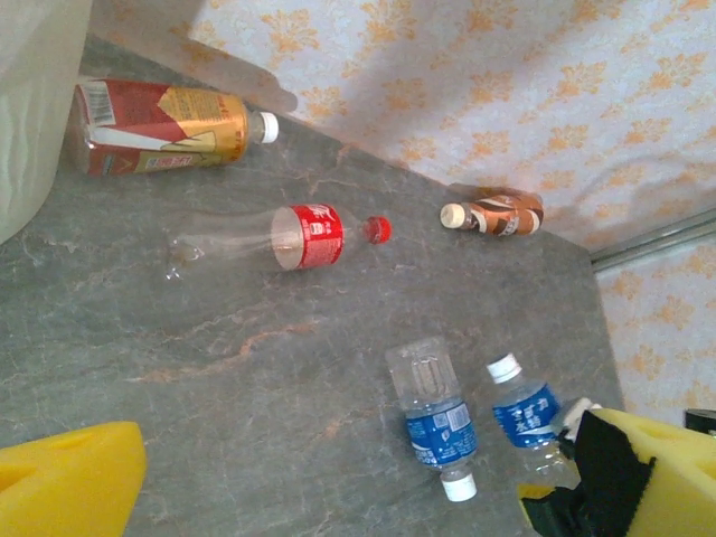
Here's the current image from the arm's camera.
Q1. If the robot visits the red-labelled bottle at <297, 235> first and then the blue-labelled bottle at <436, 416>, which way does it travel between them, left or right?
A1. right

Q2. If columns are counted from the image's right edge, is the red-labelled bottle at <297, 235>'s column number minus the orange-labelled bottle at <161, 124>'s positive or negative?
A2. negative

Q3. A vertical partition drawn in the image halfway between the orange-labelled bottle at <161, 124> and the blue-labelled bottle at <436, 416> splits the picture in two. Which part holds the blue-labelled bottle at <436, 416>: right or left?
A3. right

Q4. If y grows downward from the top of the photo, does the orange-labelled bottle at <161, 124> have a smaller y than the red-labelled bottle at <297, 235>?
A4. yes

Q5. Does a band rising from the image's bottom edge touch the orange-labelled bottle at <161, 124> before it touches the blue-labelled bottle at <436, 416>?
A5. no

